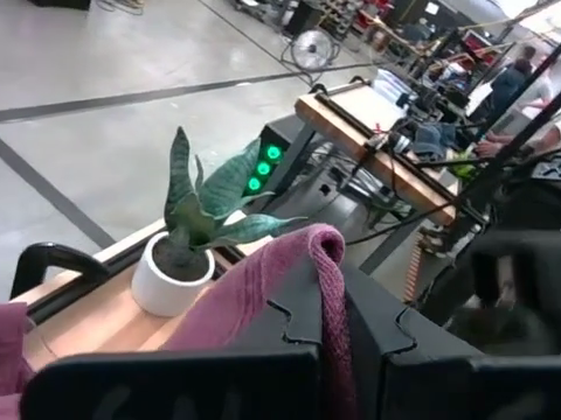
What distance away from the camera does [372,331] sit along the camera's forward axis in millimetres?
65

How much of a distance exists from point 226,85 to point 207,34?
1.155 m

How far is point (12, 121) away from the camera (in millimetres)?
1872

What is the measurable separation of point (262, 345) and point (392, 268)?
259.7 centimetres

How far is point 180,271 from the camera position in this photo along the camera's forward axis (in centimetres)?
51.2

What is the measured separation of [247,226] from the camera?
1.622 ft

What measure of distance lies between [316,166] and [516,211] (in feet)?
7.446

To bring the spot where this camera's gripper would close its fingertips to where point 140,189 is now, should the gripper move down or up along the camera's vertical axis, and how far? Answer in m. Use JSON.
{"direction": "up", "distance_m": 0.125}

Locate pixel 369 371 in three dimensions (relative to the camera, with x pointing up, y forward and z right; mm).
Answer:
(-29, 66, 16)

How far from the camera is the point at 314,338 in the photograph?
6.3cm

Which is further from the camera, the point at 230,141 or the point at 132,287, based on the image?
the point at 230,141

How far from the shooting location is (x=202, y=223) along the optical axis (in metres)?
0.433

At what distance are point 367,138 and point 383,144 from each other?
83 mm

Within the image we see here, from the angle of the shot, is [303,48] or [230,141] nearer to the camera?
[230,141]

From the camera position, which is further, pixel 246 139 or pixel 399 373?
pixel 246 139

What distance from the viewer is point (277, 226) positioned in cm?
47.7

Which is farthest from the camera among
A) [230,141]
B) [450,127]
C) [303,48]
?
[303,48]

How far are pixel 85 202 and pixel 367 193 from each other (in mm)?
1858

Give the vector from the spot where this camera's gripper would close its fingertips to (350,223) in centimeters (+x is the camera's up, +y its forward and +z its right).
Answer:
(-7.2, 245.4, 46.0)

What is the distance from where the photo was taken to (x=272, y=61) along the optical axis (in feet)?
16.137

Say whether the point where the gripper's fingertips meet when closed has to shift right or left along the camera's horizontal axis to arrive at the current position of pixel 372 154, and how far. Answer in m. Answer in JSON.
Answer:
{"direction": "right", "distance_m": 0.363}

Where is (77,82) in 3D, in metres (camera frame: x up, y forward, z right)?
(0.786, 2.383, -1.243)

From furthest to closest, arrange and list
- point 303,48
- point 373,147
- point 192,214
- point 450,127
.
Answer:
point 303,48, point 450,127, point 373,147, point 192,214

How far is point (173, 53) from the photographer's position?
344.5cm

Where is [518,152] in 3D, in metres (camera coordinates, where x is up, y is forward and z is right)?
(0.210, 1.322, 0.864)

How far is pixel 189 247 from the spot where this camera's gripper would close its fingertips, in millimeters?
381
